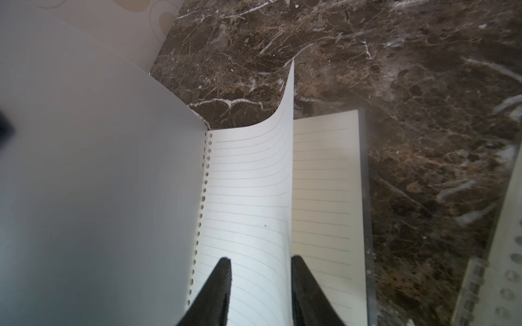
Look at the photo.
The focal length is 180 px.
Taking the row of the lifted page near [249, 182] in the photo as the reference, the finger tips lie below it.
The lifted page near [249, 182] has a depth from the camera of 21.2 cm.
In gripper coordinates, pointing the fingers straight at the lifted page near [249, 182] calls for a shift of 1.4 cm to the left and 2.7 cm down.
